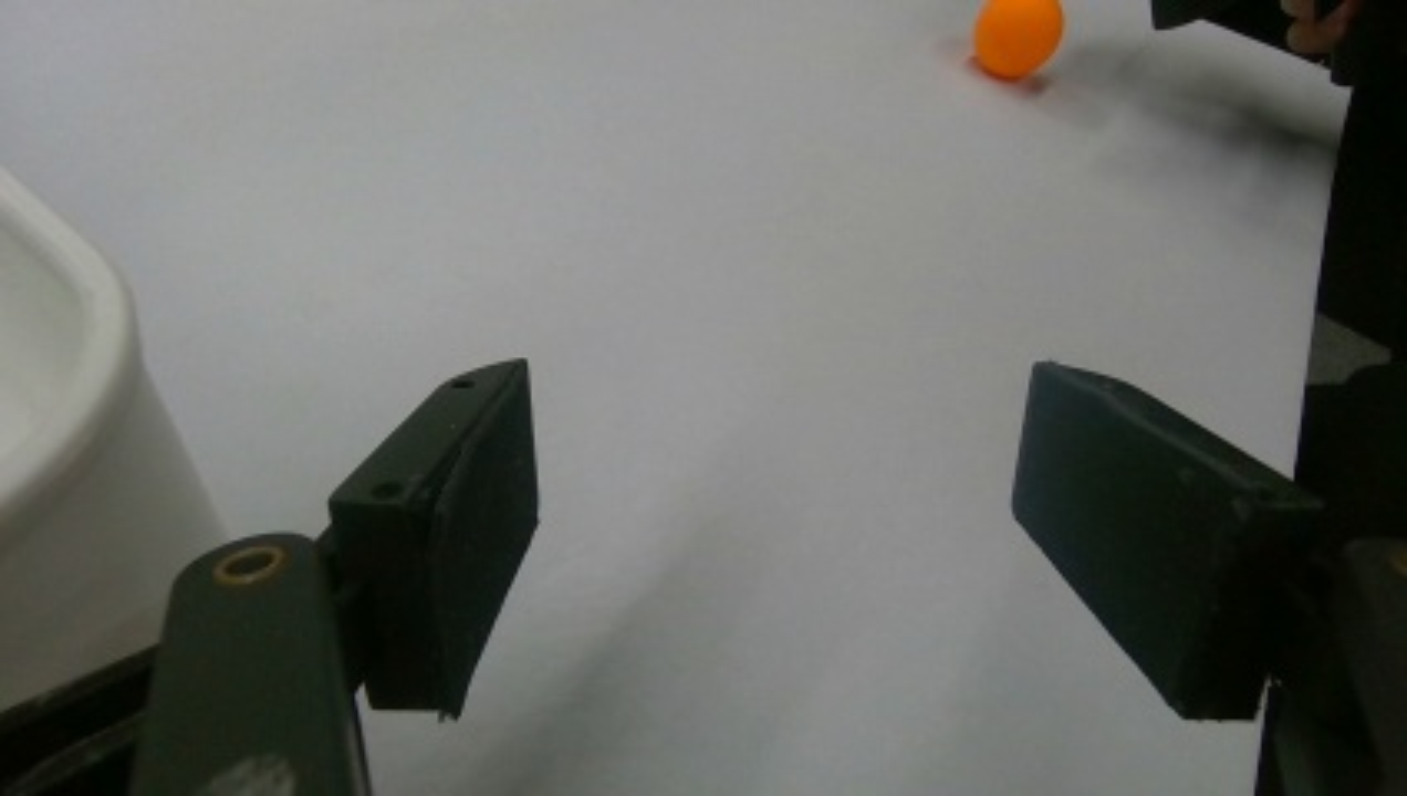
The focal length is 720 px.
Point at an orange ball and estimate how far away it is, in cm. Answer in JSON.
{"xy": [1027, 48], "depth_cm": 33.4}
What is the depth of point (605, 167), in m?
0.248
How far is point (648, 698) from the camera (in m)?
0.137
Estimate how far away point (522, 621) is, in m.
0.142
